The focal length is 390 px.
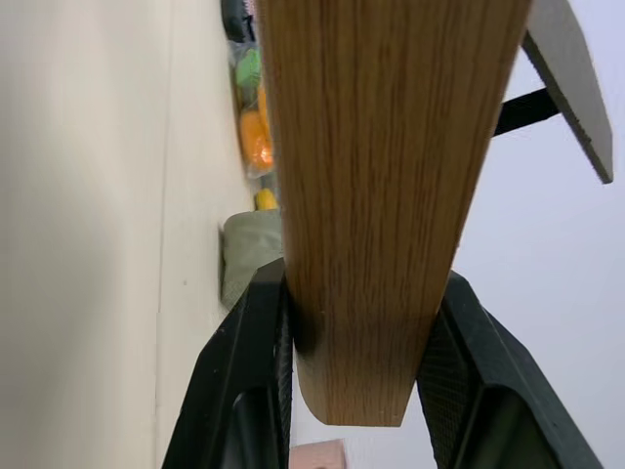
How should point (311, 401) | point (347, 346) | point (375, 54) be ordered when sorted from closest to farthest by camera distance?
point (375, 54) < point (347, 346) < point (311, 401)

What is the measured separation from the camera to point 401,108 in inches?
2.04

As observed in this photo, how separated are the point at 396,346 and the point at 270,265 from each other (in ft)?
0.104

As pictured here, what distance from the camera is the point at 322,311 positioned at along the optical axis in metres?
0.072

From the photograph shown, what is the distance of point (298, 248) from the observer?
0.065 meters

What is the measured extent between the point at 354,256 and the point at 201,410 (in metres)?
0.033

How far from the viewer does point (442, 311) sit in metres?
0.069

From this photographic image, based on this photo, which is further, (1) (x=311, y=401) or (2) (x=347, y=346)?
(1) (x=311, y=401)

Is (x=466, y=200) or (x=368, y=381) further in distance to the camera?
(x=368, y=381)

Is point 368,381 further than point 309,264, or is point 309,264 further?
point 368,381

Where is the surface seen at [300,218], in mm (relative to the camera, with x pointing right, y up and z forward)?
(-1, 2, 61)

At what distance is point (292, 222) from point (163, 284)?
0.619ft

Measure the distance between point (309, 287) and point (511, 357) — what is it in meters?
0.035

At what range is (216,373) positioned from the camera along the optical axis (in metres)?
0.061

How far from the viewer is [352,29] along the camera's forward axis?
0.049 m

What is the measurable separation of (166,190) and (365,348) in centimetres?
21.5

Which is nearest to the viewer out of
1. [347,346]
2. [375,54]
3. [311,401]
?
[375,54]

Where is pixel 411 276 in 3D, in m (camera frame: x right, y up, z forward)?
(0.017, -0.007, 0.065)

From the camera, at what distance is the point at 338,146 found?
0.055 meters

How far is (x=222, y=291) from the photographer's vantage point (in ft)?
1.138

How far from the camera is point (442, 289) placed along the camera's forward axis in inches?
2.61

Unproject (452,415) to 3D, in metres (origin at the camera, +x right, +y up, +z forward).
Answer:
(0.024, -0.030, 0.064)

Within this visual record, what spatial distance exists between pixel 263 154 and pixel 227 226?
0.538 ft
